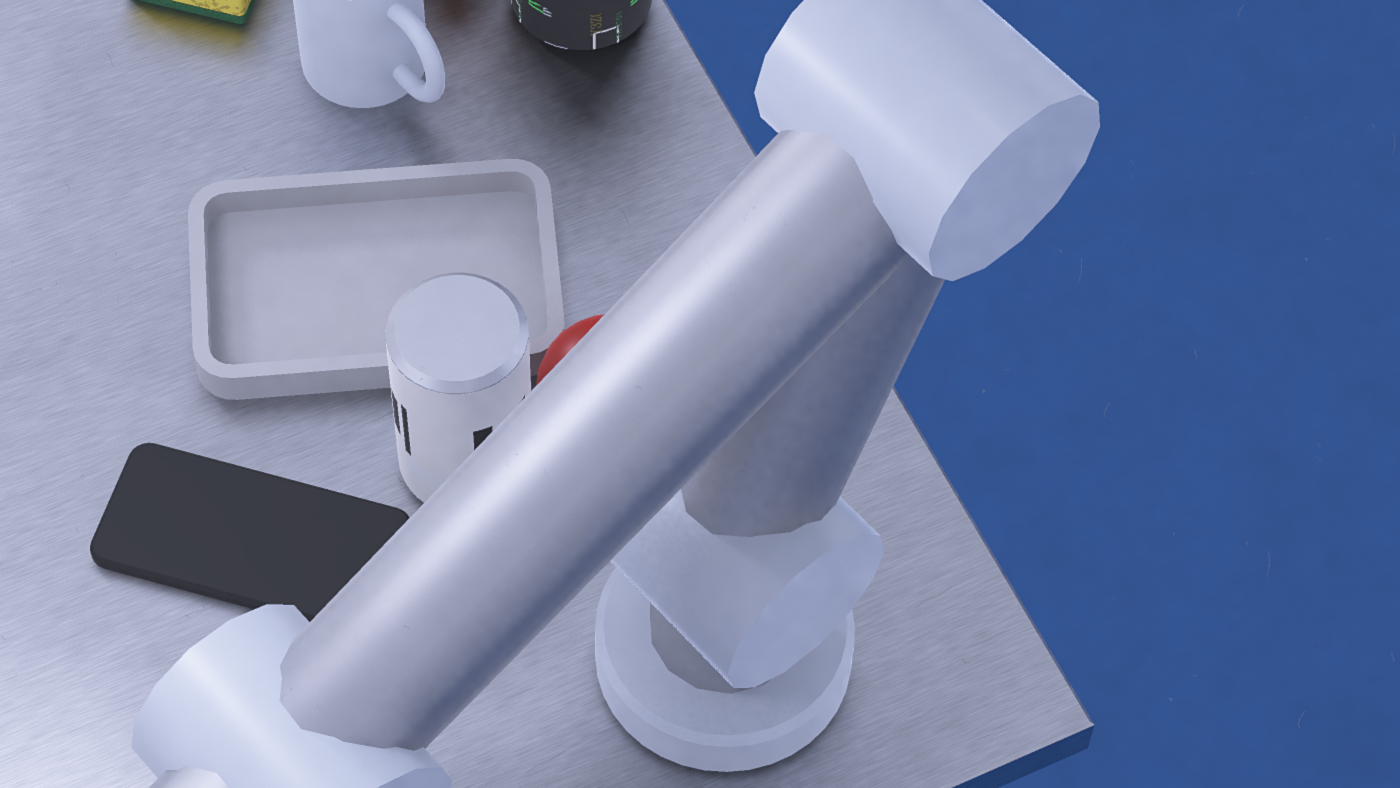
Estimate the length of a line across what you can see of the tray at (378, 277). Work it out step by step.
Actual size ≈ 18.3 cm
Edge pixels: (191, 293), (558, 263)
Size in the image = √((558 − 191)² + (293 − 263)²) = 368 px
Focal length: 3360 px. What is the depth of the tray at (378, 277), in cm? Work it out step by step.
Depth = focal length × actual size ÷ size in the image = 3360 × 18.3 ÷ 368 = 167.1 cm
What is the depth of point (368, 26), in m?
1.701
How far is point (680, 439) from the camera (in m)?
1.336
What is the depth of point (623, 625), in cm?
156.6
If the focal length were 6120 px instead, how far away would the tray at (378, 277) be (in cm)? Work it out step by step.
Depth = focal length × actual size ÷ size in the image = 6120 × 18.3 ÷ 368 = 304.3 cm
